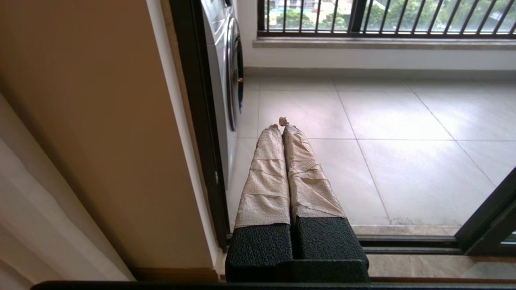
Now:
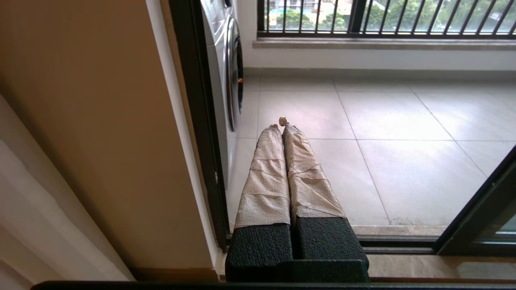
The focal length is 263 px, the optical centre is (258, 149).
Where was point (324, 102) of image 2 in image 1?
[324, 102]
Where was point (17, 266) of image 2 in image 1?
[18, 266]
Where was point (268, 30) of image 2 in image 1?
[268, 29]
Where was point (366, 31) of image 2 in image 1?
[366, 31]
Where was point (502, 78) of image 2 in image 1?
[503, 78]
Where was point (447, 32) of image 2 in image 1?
[448, 32]
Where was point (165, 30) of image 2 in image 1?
[165, 29]
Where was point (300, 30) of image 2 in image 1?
[300, 30]
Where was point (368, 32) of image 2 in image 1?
[368, 32]
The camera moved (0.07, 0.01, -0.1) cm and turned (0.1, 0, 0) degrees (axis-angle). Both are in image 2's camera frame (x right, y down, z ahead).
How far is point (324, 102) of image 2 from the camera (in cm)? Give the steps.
Same point in image 1: (324, 102)
Lens distortion: small
Without the rotation = (324, 102) rotated by (-0.1, 0, 0) degrees = (324, 102)
Disparity in x = 324 − 324 = 0 px, too small to triangulate
Estimated depth ≈ 178.1 cm
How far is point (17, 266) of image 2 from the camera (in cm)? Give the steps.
Same point in image 1: (18, 266)
Lens distortion: small
Without the rotation = (18, 266) rotated by (-0.1, 0, 0) degrees = (18, 267)
Disparity in x = 18 − 17 = 1 px, too small to triangulate
Estimated depth ≈ 43.1 cm
